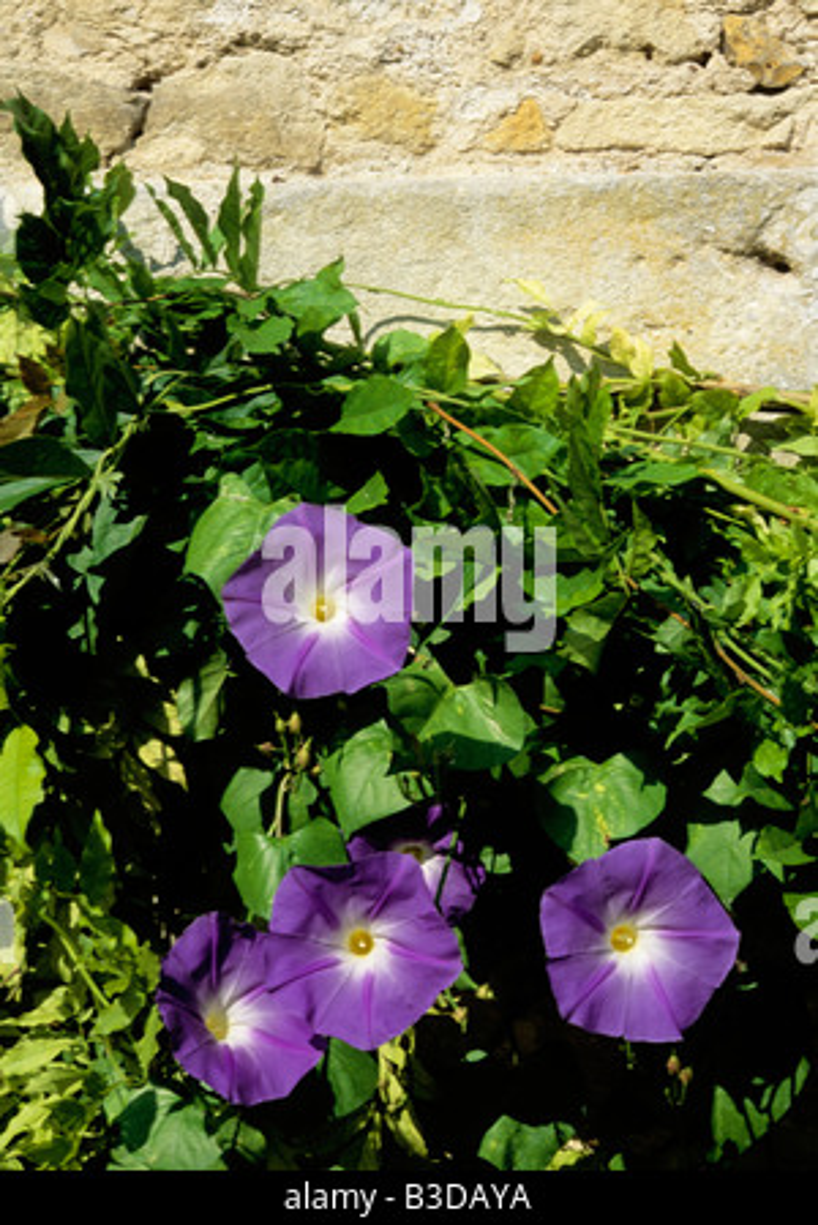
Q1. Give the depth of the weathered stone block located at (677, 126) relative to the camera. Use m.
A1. 1.021 metres

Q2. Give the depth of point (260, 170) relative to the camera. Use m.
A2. 1.042 metres

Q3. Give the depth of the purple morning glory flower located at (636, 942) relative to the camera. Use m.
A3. 0.786 metres

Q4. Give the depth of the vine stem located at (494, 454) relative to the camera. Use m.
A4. 0.811 metres

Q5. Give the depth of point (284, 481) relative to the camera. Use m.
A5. 0.800 metres

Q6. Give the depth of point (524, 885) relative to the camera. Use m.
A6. 0.844 metres

